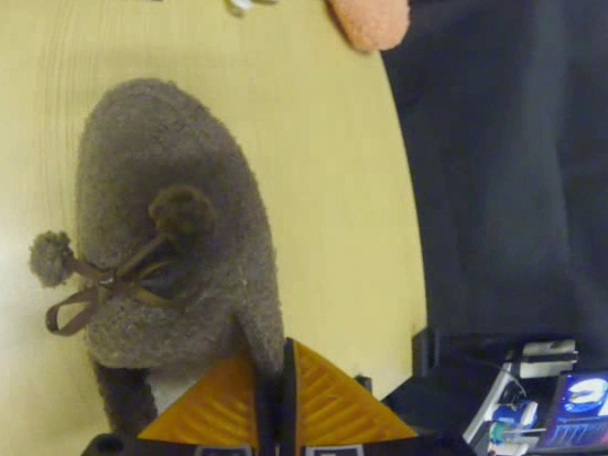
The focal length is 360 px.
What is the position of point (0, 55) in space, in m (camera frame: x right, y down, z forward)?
(-0.214, -0.139, 0.157)

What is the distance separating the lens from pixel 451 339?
1.120m

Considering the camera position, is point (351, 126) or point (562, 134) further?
point (562, 134)

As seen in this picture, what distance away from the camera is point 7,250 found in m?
0.166

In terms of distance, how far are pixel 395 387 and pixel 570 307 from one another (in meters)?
0.761

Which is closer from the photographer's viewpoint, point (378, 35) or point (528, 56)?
point (378, 35)

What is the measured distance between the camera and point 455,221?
97.0 cm

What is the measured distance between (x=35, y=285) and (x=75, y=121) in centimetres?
13.0

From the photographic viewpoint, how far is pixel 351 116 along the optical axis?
0.424m

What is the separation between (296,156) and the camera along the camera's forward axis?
348 millimetres

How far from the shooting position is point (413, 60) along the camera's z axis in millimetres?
864

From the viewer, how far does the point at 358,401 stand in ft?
0.318

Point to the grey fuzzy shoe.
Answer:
(171, 223)

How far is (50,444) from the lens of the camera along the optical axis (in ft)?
0.504

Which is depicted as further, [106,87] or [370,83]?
[370,83]

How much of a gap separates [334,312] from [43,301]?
0.895 feet

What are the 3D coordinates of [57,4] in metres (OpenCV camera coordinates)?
(-0.197, -0.207, 0.185)

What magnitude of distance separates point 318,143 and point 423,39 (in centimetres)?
72.8

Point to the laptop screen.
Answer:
[600,404]
